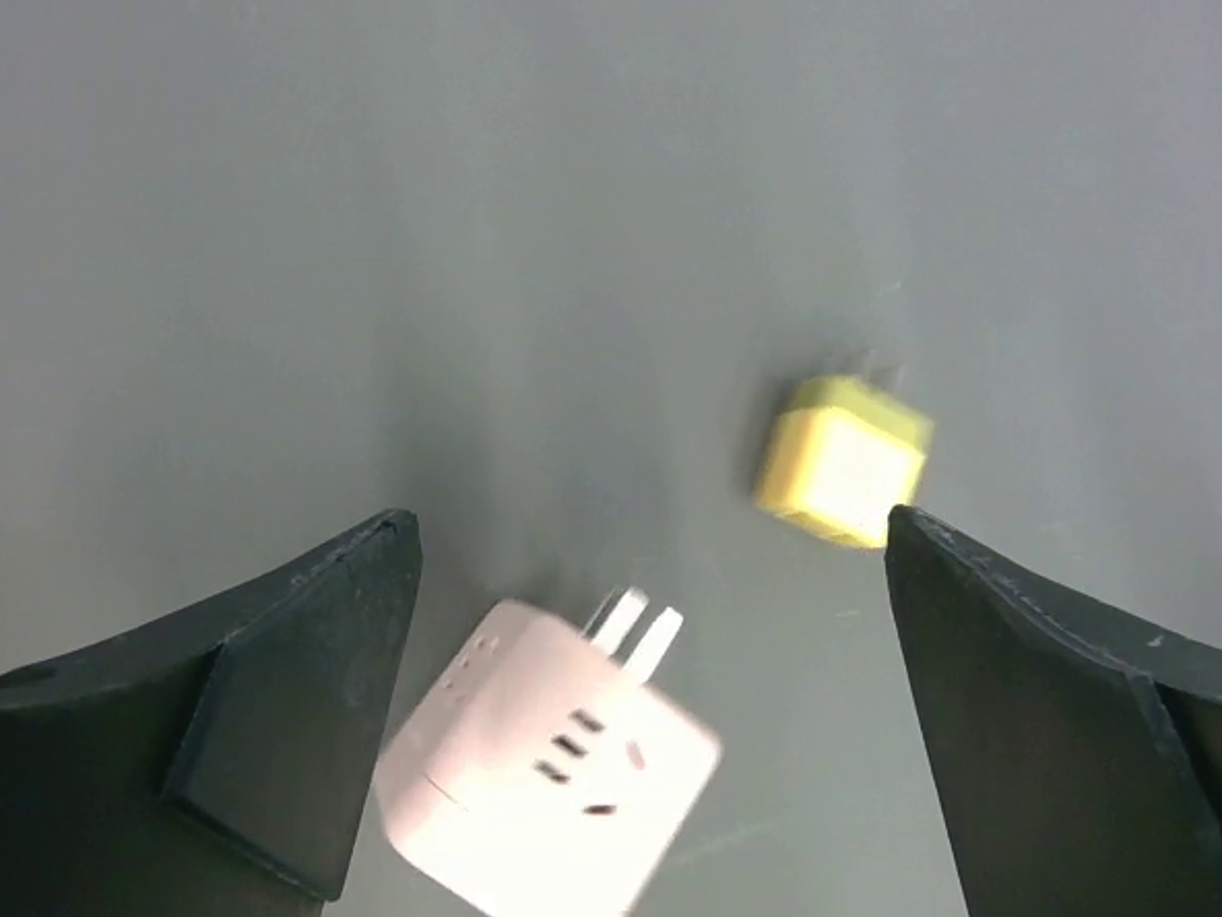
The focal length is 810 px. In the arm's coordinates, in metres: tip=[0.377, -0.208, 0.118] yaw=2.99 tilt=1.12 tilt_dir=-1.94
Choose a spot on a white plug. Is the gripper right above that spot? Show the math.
White plug: pixel (543, 775)
Where the gripper would land: (518, 551)
Offset right in the picture ~ -0.006 m, after correcting for the viewing angle (in raw pixels, the point is right of the landing spot)
Offset up in the picture ~ -0.052 m
Picture right, in the arm's axes = (cos(yaw), sin(yaw)) = (cos(2.99), sin(2.99)) = (-0.989, 0.151)
Picture up, in the arm's axes = (-sin(yaw), cos(yaw)) = (-0.151, -0.989)
Move = offset right * picture right + offset up * picture up = -0.006 * (-0.989, 0.151) + (-0.052) * (-0.151, -0.989) = (0.014, 0.051) m
Goal = tip + move = (0.377, -0.208) + (0.014, 0.051) = (0.391, -0.157) m
Distance to move = sqrt(0.014**2 + 0.051**2) = 0.053 m
Lined up (within 0.02 m)? 0.053 >= 0.02, so no
